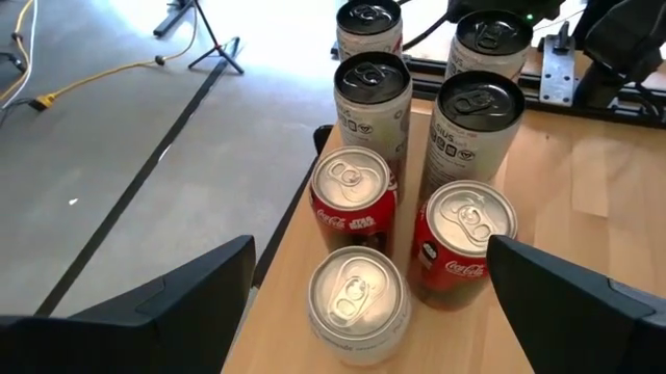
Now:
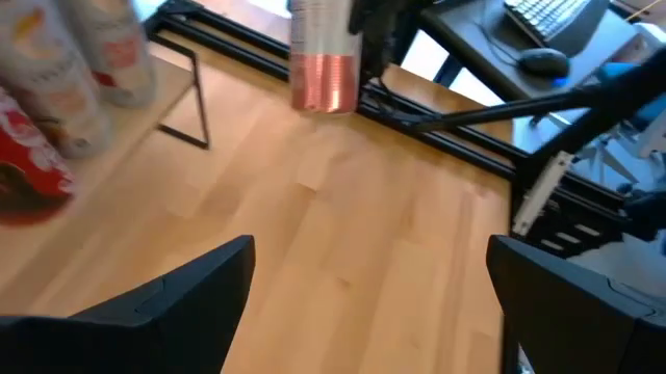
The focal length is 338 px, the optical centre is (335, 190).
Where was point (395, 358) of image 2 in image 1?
out of view
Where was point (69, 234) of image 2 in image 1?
hidden
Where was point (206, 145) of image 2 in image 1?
hidden
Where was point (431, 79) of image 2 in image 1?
out of view
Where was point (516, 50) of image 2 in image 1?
out of view
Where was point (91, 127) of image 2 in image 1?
hidden
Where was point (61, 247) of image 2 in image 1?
hidden
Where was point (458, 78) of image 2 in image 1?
out of view
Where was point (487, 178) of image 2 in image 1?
out of view
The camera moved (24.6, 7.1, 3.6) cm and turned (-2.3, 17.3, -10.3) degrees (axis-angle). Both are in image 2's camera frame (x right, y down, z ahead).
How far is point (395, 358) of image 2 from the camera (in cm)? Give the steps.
In image 1: out of view, so can't triangulate
Depth: about 43.3 cm
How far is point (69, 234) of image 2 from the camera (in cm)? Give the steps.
In image 1: hidden, so can't triangulate
Depth: about 41.2 cm
